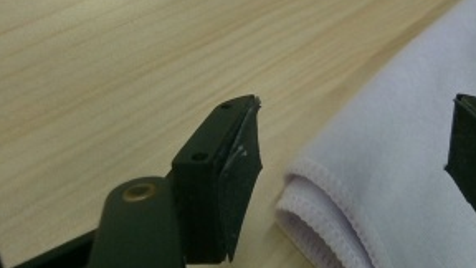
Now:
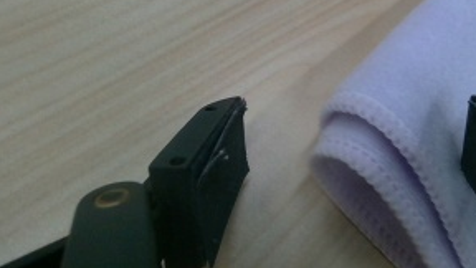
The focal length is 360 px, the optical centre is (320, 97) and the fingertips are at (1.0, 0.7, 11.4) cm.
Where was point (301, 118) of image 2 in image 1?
[270, 176]
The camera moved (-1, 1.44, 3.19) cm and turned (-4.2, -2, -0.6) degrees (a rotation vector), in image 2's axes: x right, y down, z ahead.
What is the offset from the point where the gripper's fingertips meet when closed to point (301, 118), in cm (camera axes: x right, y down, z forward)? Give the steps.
Same point in image 1: (270, 176)
Lens distortion: small
Corrected for the turn = (270, 176) rotated by (4.2, 2, 0.6) degrees = (283, 148)
Parallax in y = 148 − 118 = 30 px
Pixels from centre = 148 − 97 = 51 px
Depth = (focal length × move down − pixels from centre × move ahead) / parallax = (360 × 1.44 − 51 × 3.19) / 30 = (518.4 − 162.69) / 30 = 355.71 / 30 = 11.9 cm
Right of the camera = (x − centre x) × depth / focal length = (301 − 320) × 11.9 / 360 = -0.6 cm
Down from the camera = (y − centre y) × depth / focal length = (118 − 97) × 11.9 / 360 = 0.7 cm
From the fingertips = (right, down, depth) − fingertips = (-0.6, 0.7, 11.9) − (1.0, 0.7, 11.4) = (-1.6, 0.0, 0.5) cm
Between the fingers? yes
